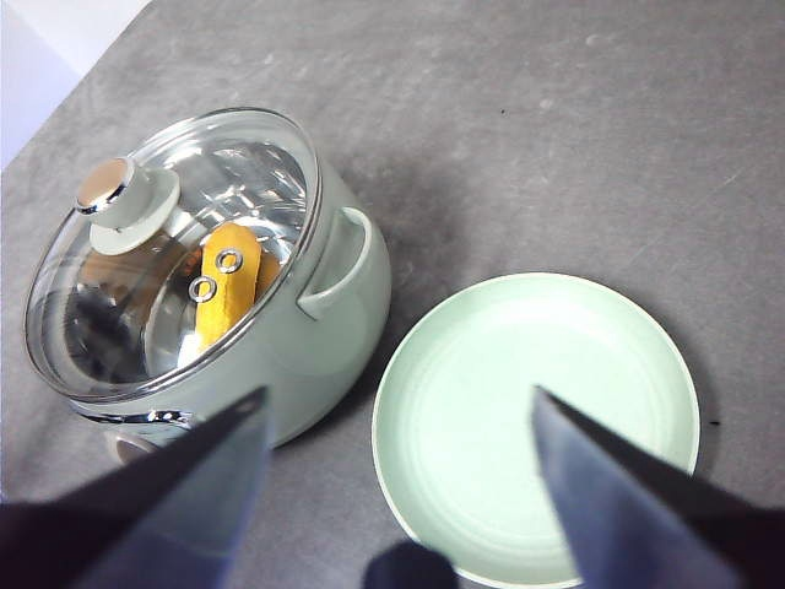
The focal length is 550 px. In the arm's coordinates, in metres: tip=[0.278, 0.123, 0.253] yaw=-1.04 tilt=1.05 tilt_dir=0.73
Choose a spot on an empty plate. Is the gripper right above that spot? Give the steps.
Empty plate: at (501, 415)
Where the gripper would land: (534, 579)
Error right in the picture ≈ -0.009 m
Error up in the picture ≈ 0.100 m
Picture right, in the arm's axes = (cos(yaw), sin(yaw)) = (cos(-1.04), sin(-1.04)) = (0.506, -0.862)
Picture up, in the arm's axes = (-sin(yaw), cos(yaw)) = (0.862, 0.506)
Move = error right · picture right + error up · picture up = -0.009 · (0.506, -0.862) + 0.100 · (0.862, 0.506) = (0.082, 0.058) m
New position = tip + move = (0.278, 0.123) + (0.082, 0.058) = (0.360, 0.181) m
Distance to move = √(0.082² + 0.058²) = 0.100 m
Lined up (within 0.02 m)? 0.100 ≥ 0.02, so no
